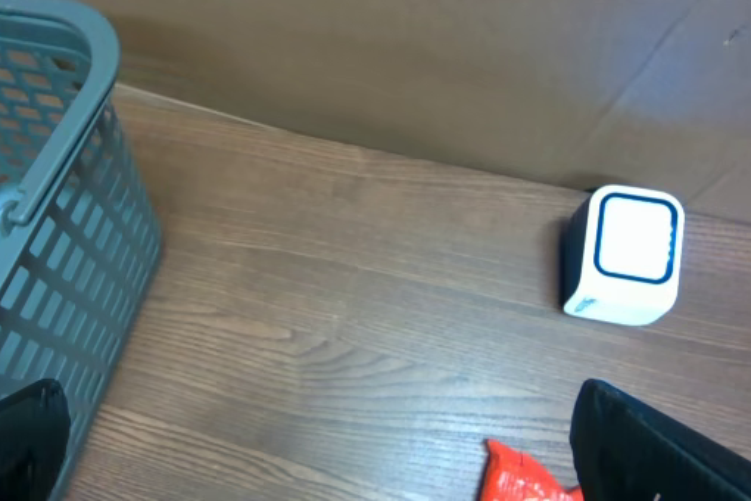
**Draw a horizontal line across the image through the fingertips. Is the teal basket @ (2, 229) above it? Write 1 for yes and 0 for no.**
1

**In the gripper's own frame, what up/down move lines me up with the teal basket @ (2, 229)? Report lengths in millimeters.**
down 48

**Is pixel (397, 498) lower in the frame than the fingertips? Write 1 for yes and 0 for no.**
1

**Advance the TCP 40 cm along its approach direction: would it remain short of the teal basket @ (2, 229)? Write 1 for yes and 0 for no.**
0

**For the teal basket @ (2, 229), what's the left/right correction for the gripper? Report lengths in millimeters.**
left 185

